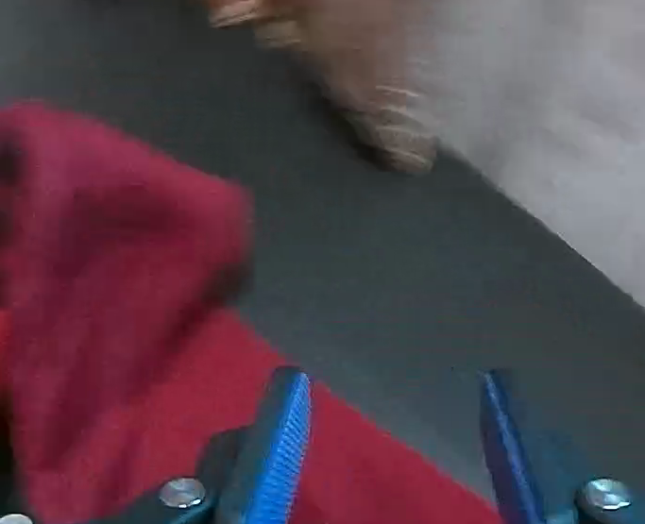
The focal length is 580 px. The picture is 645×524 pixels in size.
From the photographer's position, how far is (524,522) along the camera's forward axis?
0.078 meters

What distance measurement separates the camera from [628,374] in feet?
1.122

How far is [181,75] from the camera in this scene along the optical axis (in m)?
0.448

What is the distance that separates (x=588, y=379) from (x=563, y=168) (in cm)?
13.7

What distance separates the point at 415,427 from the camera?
1.019 ft

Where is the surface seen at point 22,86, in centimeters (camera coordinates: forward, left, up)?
(41.6, 25.1, 13.8)

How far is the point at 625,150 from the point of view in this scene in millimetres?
293

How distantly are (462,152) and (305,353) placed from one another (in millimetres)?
175

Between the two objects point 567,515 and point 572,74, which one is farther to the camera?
point 572,74

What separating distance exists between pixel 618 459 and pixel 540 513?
0.944ft

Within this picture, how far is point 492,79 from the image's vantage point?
1.102ft

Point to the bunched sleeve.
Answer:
(93,228)

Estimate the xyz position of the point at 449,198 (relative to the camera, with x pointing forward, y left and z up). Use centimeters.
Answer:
(40.6, -9.1, 4.5)

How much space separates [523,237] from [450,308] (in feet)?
0.248

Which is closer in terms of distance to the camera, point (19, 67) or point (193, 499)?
point (193, 499)

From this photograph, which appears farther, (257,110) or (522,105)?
(257,110)

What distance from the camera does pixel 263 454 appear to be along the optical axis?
0.094 metres

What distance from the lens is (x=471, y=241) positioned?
1.305 feet
